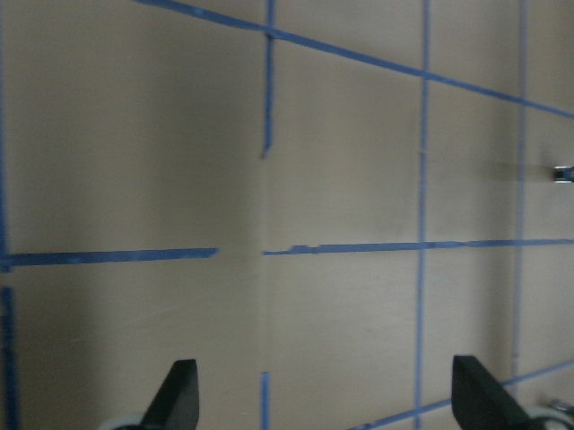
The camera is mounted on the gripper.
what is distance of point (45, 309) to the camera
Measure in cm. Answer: approx. 36.2 centimetres
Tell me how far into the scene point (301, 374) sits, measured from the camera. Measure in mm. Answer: approx. 508 millimetres
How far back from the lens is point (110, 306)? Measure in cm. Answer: approx. 38.9 centimetres
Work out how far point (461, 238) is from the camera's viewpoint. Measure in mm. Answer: approx. 643 millimetres
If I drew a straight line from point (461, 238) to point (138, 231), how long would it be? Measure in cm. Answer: approx. 47.3 centimetres
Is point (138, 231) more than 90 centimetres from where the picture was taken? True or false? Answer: false
